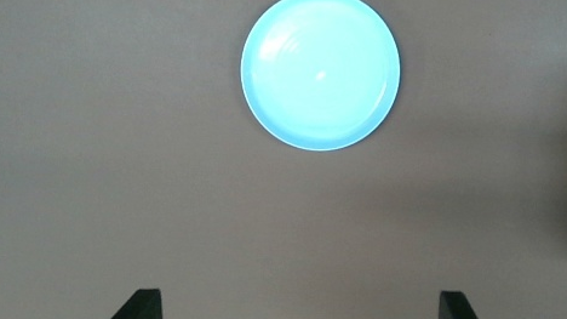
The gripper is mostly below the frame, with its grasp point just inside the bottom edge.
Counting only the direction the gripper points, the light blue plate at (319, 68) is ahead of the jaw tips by 405 mm.
